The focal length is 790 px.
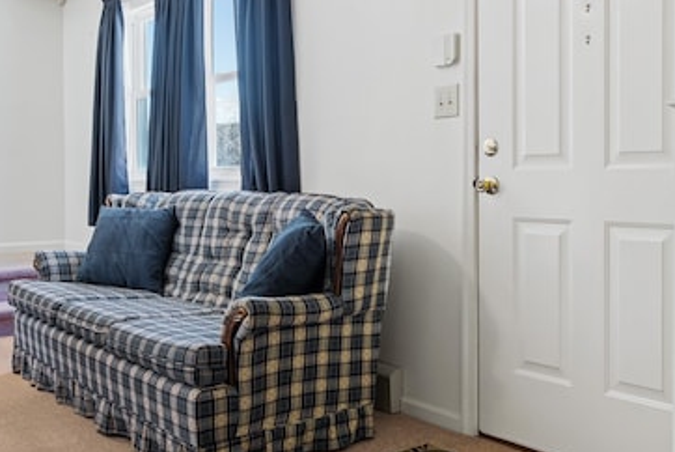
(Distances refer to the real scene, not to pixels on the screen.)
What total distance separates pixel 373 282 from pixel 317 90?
1132mm

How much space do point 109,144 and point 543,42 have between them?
3.26 metres

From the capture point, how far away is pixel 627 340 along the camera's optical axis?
8.08ft

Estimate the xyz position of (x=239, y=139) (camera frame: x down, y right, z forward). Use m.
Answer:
(-0.46, -0.52, 4.18)

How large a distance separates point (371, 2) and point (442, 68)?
0.52 metres

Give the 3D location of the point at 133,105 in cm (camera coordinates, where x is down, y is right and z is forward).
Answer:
(-80, -135, 519)

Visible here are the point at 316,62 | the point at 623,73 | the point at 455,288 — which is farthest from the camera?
the point at 316,62

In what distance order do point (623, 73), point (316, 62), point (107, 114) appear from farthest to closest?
point (107, 114) > point (316, 62) > point (623, 73)

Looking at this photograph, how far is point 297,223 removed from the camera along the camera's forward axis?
2.89 meters

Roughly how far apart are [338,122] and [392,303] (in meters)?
0.84

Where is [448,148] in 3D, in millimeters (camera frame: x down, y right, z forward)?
(-292, 417, 2976)

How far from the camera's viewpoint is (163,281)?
3726 millimetres

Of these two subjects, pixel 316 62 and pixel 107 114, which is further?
pixel 107 114

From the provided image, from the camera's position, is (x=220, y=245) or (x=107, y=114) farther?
(x=107, y=114)

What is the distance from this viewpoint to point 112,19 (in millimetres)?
5047

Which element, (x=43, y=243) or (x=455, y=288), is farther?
(x=43, y=243)

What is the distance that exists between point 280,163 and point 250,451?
4.95 feet

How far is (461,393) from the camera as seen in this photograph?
9.76 ft

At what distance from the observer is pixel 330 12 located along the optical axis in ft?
11.5

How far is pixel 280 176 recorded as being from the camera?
12.0 feet

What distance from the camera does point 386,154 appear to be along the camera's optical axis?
3253mm

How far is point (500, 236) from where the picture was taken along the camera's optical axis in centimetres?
282

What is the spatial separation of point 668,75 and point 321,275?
128 cm
